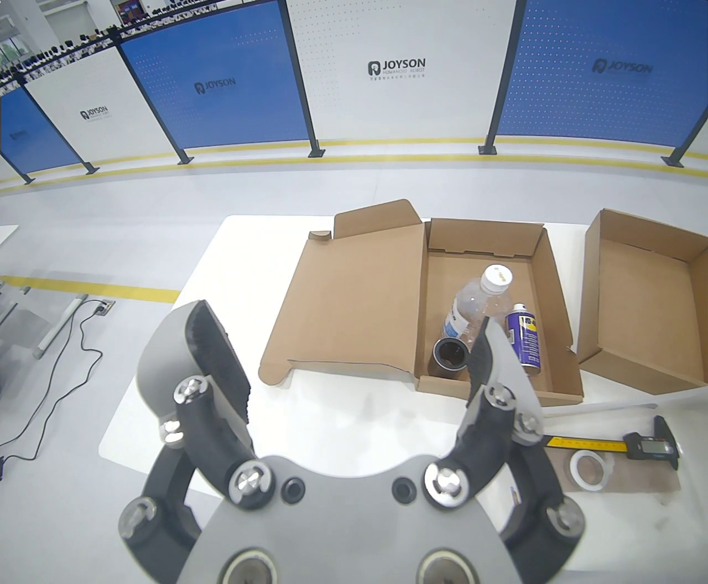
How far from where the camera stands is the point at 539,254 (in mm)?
483

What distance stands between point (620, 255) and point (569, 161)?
207.7 centimetres

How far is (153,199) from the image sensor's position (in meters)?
2.377

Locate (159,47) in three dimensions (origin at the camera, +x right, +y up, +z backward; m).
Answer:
(-1.508, 2.029, -1.894)

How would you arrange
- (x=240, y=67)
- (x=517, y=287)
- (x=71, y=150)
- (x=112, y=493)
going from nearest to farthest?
(x=517, y=287) < (x=112, y=493) < (x=240, y=67) < (x=71, y=150)

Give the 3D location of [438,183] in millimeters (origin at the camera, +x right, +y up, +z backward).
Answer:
(663, 900, -1943)

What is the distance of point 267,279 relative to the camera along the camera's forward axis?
580mm

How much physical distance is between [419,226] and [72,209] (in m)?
3.721

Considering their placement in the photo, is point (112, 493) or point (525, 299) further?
point (112, 493)

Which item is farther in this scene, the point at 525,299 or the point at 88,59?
the point at 88,59

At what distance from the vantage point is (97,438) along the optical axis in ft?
3.948

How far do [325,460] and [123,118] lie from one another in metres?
3.707

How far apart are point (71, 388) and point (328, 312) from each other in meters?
1.806

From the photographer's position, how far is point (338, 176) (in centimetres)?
215.9

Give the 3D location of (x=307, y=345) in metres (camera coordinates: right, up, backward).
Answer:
(-0.073, -0.072, -0.460)

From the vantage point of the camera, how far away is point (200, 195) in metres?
2.299

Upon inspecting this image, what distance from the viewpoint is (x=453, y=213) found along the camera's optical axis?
1748mm

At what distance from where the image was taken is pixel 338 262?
548mm

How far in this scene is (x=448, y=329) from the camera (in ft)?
1.328

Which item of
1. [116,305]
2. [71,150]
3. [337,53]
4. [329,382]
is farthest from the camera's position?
[71,150]

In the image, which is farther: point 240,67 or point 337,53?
point 240,67

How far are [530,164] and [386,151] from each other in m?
1.139

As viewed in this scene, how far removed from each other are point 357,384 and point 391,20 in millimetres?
2303
